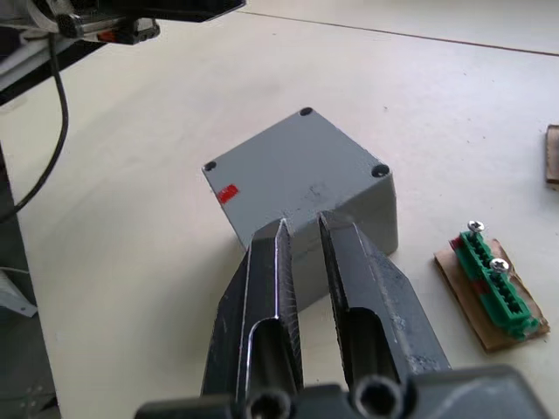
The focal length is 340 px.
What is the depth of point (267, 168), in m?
0.166
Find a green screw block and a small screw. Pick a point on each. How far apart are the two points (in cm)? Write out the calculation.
Green screw block: at (507, 310), depth ≈ 13.3 cm
Small screw: at (500, 265), depth ≈ 14.4 cm
Offset in the image plane ≈ 1.6 cm
Depth offset = 14.4 - 13.3 = 1.1 cm
Total distance = √(offset in the image plane² + depth offset²) = √(1.6² + 1.1²) = 1.9 cm
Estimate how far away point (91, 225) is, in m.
0.281
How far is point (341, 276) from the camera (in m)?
0.070
